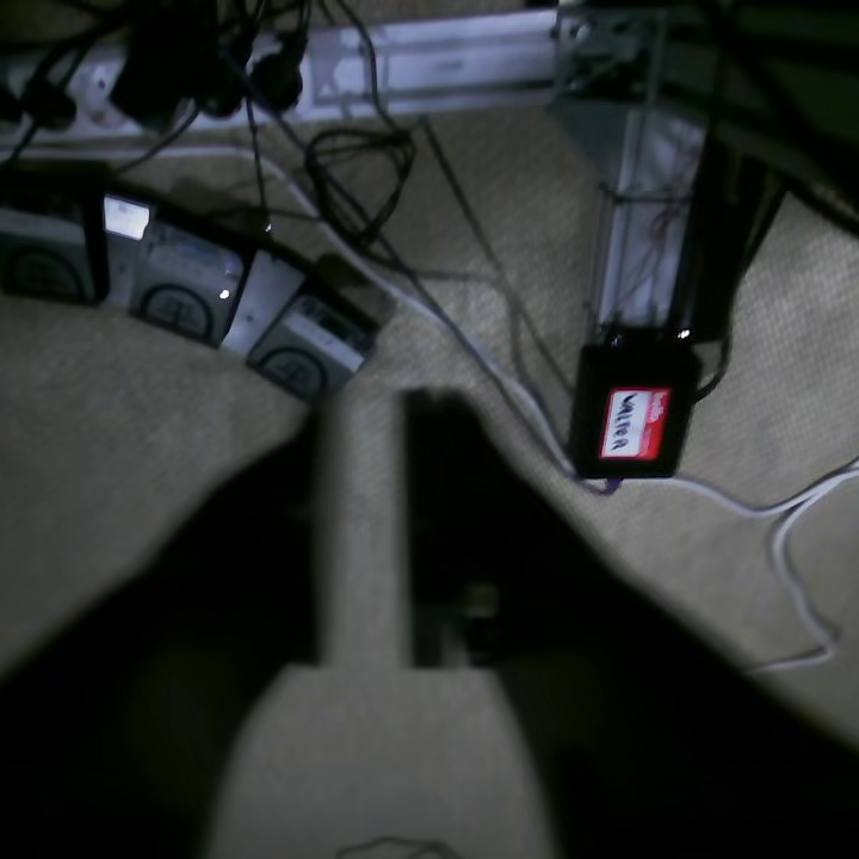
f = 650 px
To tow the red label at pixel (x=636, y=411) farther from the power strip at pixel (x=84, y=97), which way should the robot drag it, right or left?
right

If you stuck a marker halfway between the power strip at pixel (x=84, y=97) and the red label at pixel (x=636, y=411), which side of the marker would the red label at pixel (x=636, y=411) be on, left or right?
right

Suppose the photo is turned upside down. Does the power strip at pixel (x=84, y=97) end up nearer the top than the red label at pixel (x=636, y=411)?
no

